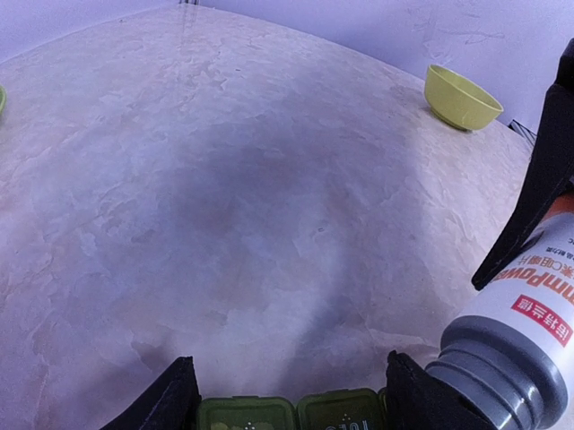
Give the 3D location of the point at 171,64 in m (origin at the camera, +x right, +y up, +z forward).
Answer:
(-0.117, 0.152, 0.279)

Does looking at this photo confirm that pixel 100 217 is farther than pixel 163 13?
No

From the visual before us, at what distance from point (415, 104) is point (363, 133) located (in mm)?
158

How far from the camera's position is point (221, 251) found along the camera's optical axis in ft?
0.475

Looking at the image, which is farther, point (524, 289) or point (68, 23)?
point (68, 23)

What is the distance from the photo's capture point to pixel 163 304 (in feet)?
0.391

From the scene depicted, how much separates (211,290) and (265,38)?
400mm

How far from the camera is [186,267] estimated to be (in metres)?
0.134

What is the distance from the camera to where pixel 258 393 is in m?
0.104

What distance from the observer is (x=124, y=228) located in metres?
0.139

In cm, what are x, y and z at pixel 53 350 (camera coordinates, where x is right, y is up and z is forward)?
(-9.0, -5.2, 9.0)

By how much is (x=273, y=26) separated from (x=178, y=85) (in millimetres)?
319

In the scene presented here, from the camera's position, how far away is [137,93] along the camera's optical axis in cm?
22.5

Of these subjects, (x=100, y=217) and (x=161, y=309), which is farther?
(x=100, y=217)

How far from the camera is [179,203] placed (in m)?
0.158

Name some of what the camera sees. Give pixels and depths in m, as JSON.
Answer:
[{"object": "table", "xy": [269, 133], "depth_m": 0.224}]

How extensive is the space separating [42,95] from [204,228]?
204 millimetres

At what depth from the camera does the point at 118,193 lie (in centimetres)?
15.2
